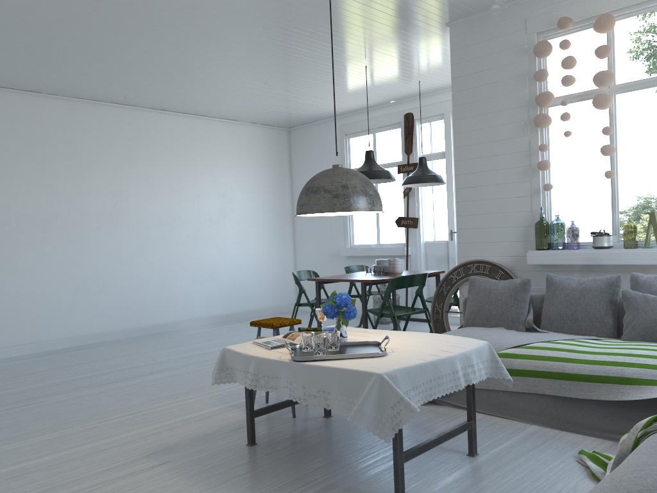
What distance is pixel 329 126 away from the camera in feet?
35.0

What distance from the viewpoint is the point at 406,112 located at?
942 centimetres

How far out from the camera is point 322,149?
1085 centimetres

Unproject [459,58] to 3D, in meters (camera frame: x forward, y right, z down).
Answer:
(6.06, 1.40, -2.11)

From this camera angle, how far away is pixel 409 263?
9.58 meters

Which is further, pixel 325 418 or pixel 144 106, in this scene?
pixel 144 106

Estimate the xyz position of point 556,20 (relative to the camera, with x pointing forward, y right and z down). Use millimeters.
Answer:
(5321, 2134, -2212)

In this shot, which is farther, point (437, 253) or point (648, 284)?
point (437, 253)

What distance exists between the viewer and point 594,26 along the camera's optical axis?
16.3 ft

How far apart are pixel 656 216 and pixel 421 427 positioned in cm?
268

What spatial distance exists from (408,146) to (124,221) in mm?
4721

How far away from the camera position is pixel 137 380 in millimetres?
6094

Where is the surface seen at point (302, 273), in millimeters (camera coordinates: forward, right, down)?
(8043, -367, 230)

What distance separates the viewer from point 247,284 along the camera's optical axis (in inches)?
421

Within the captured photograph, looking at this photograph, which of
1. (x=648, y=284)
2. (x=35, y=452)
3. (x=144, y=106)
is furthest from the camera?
(x=144, y=106)

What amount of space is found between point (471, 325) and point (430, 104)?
4.87 meters

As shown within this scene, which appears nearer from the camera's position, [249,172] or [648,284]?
[648,284]

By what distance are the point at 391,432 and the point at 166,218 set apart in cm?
731

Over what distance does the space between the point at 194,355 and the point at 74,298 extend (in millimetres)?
2390

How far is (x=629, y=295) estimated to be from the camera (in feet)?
14.6

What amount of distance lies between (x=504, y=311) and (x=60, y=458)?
12.3 ft

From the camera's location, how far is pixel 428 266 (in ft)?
30.7

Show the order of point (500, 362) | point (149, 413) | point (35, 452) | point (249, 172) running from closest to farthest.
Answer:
point (500, 362), point (35, 452), point (149, 413), point (249, 172)
